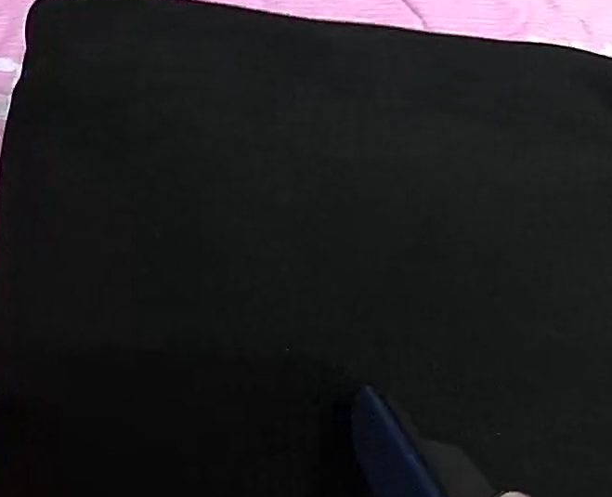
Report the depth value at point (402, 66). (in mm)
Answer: 199 mm
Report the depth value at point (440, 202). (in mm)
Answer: 167 mm
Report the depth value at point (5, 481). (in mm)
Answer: 107 mm
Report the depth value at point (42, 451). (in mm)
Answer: 113 mm
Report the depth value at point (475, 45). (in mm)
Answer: 213 mm
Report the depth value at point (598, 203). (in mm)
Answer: 177 mm
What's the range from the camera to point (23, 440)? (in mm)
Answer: 113 mm
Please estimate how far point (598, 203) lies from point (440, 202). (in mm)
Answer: 62 mm
